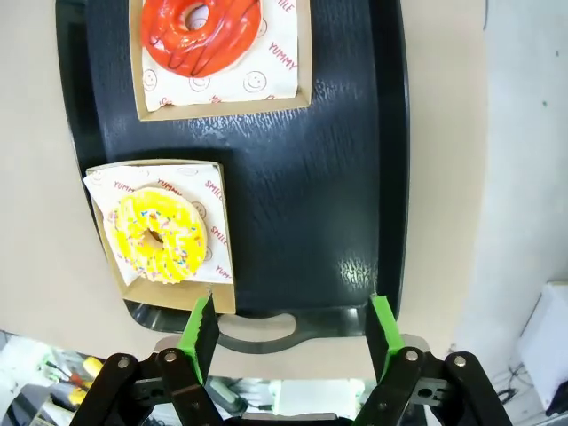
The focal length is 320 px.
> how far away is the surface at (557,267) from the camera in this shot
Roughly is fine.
Close to 1205 mm.
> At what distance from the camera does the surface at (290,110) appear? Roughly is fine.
Estimated at 244 mm.
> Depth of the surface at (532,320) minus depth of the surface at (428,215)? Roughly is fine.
It's 1049 mm farther away.
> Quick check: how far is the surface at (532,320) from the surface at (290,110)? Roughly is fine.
They're about 1835 mm apart.
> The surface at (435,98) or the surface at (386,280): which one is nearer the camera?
The surface at (435,98) is nearer the lens.
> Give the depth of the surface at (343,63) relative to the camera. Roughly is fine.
Close to 224 mm.
